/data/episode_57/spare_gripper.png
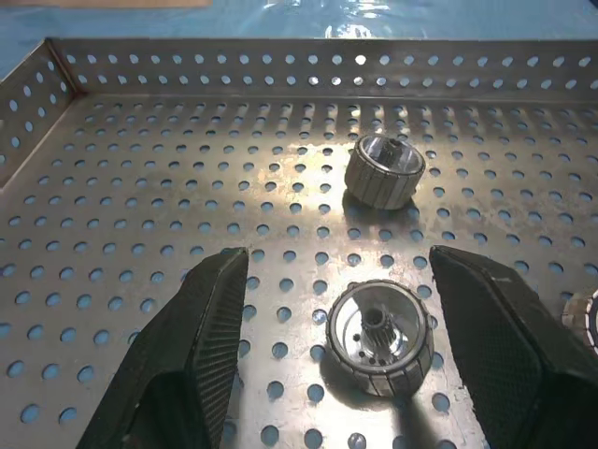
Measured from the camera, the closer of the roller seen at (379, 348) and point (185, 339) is point (185, 339).
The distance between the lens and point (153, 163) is 20.4 centimeters.
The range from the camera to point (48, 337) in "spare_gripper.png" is 14.1 centimeters.
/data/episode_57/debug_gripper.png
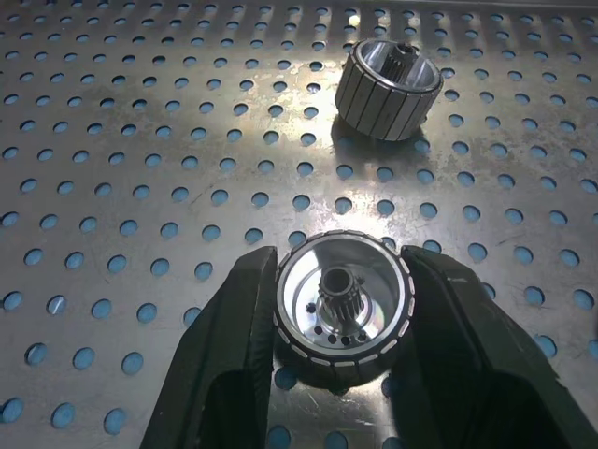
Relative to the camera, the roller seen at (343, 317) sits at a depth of 9.3 centimeters.
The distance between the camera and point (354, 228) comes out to 12.6 centimeters.
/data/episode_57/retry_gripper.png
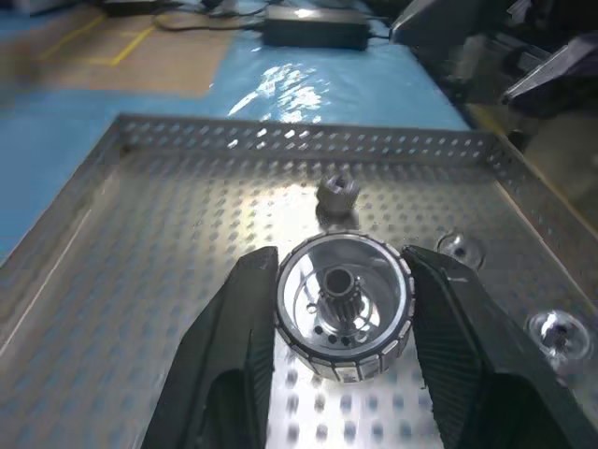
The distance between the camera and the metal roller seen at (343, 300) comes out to 9.0 centimeters.
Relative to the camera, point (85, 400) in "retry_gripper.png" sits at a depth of 18.0 centimeters.
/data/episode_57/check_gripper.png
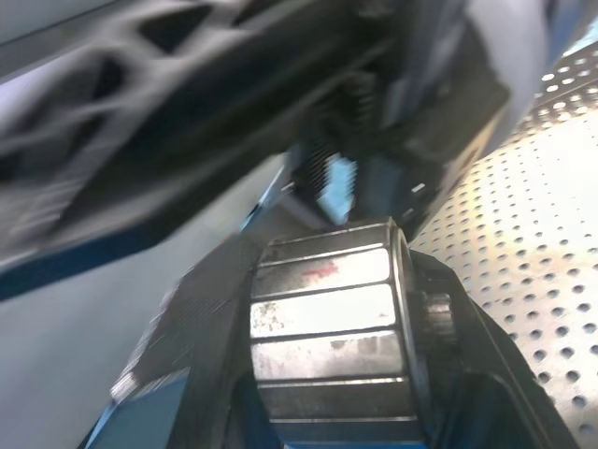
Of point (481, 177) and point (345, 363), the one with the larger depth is point (481, 177).
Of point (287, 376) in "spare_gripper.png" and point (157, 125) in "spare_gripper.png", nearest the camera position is point (287, 376) in "spare_gripper.png".
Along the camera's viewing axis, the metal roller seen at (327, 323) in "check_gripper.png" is 6.5 centimeters out.
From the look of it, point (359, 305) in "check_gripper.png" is 6.5 centimeters from the camera.
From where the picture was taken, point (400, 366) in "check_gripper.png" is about 6.1 centimeters away.
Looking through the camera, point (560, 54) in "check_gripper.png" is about 10.7 centimeters away.
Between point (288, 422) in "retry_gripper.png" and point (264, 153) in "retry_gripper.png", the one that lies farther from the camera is point (264, 153) in "retry_gripper.png".
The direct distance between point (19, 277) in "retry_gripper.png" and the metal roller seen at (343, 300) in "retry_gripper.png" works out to 22.6 centimeters.
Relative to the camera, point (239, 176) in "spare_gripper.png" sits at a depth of 19.6 centimeters.
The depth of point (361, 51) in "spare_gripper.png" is 22.4 centimeters.
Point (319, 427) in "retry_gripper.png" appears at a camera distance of 18.2 centimeters.
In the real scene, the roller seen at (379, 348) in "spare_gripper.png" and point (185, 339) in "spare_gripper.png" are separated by 7.6 centimeters, point to point.
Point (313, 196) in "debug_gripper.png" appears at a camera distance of 13.5 centimeters.
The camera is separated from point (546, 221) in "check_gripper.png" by 28.7 centimeters.
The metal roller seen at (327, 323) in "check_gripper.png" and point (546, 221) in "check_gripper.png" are 29.4 centimeters apart.
